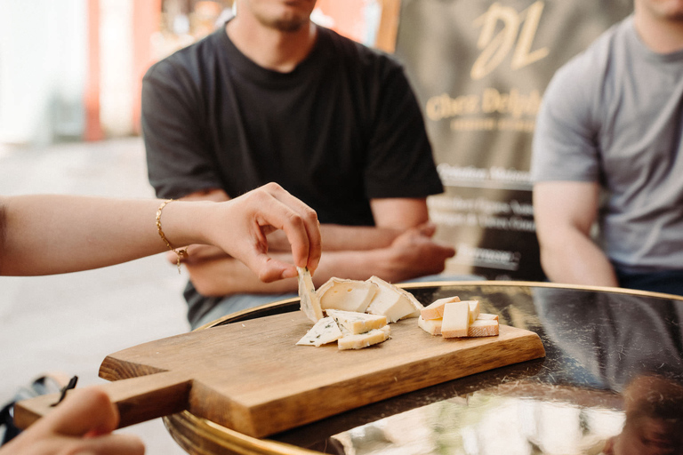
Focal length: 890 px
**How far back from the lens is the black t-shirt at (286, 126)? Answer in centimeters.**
133.6 cm

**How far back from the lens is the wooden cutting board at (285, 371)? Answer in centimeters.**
74.0 cm

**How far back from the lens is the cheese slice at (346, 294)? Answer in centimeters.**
89.7 cm

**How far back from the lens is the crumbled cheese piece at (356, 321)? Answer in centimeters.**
80.6 cm

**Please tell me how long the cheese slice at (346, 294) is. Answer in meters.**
0.059 m

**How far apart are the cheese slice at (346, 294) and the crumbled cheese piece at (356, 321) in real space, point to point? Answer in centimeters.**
9.3 cm

